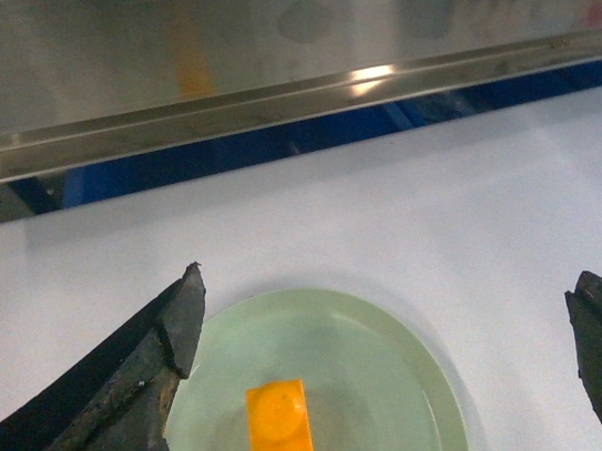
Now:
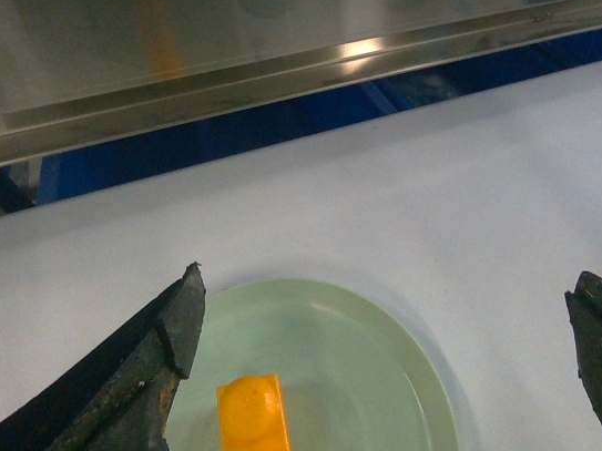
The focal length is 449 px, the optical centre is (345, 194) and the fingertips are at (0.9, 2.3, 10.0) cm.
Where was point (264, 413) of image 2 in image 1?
[293, 416]
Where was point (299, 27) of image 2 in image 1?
[332, 51]
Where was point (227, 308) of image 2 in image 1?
[250, 315]
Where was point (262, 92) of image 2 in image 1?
[291, 110]
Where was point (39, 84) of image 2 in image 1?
[66, 104]
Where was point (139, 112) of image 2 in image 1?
[163, 127]
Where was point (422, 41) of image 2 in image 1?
[445, 64]
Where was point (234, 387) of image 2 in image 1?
[264, 391]
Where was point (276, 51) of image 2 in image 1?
[308, 73]
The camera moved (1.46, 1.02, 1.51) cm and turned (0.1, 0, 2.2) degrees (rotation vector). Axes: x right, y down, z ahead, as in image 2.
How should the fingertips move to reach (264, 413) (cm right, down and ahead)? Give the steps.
In image 1: (293, 416)
Lens distortion: small
Without the rotation = (293, 416) rotated by (-0.1, 0, -2.2) degrees = (302, 419)
Disparity in x = 302 - 264 = 38 px
Pixels from centre = 302 - 345 = -43 px
Depth = (focal length * move right - pixels from centre * move ahead) / disparity = (449 * 1.46 - (-43) * 1.51) / 38 = (655.54 - (-64.93)) / 38 = 720.47 / 38 = 19.0 cm
Right of the camera = (x - centre x) * depth / focal length = (264 - 345) * 19.0 / 449 = -3.4 cm
Down from the camera = (y - centre y) * depth / focal length = (413 - 194) * 19.0 / 449 = 9.3 cm
From the fingertips = (right, down, depth) - fingertips = (-3.4, 9.3, 19.0) - (0.9, 2.3, 10.0) = (-4.3, 7.0, 9.0) cm
Would closing now pinch that exact spot? no
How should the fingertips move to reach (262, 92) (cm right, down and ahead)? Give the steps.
In image 1: (291, 110)
Lens distortion: small
Without the rotation = (291, 110) rotated by (-0.1, 0, -2.2) degrees = (288, 113)
Disparity in x = 288 - 262 = 26 px
Pixels from centre = 288 - 345 = -57 px
Depth = (focal length * move right - pixels from centre * move ahead) / disparity = (449 * 1.46 - (-57) * 1.51) / 26 = (655.54 - (-86.07)) / 26 = 741.61 / 26 = 28.5 cm
Right of the camera = (x - centre x) * depth / focal length = (262 - 345) * 28.5 / 449 = -5.3 cm
Down from the camera = (y - centre y) * depth / focal length = (92 - 194) * 28.5 / 449 = -6.5 cm
From the fingertips = (right, down, depth) - fingertips = (-5.3, -6.5, 28.5) - (0.9, 2.3, 10.0) = (-6.2, -8.8, 18.5) cm
Would closing now pinch that exact spot? no
